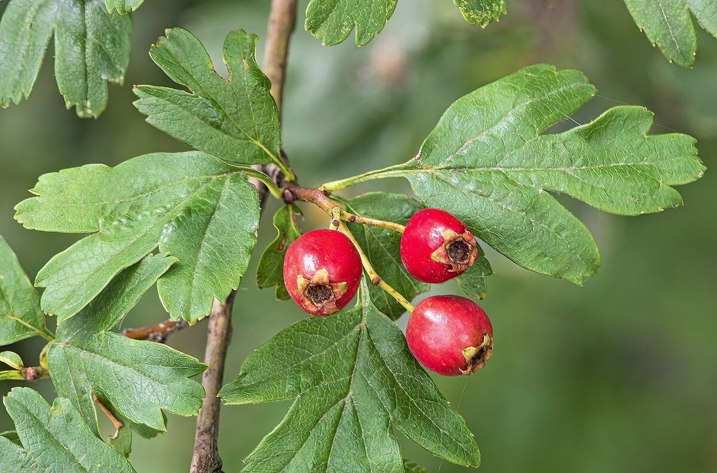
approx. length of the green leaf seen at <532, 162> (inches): 1.6
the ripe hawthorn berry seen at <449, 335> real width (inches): 0.4
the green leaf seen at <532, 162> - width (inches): 1.0
